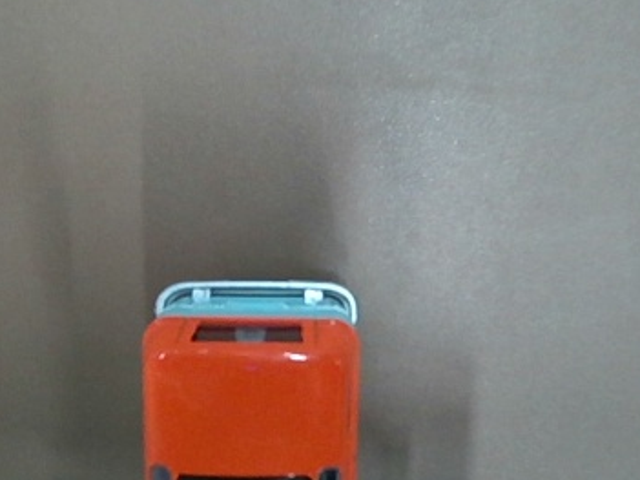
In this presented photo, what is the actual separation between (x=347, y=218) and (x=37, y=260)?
82mm

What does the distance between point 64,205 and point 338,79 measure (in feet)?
0.255

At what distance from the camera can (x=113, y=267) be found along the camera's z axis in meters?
0.185

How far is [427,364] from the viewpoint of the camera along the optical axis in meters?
0.192

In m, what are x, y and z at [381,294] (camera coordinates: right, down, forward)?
(0.017, 0.015, 0.189)

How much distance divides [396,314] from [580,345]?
0.052m

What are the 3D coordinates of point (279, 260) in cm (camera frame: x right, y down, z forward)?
(-1.1, 0.5, 18.7)

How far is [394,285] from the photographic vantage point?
189 mm

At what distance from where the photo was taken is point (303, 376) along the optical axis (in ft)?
0.449

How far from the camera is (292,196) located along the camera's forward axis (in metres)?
0.186

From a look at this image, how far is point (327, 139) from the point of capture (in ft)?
0.606

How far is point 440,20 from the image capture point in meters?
0.183

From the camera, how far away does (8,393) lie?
18.7 centimetres
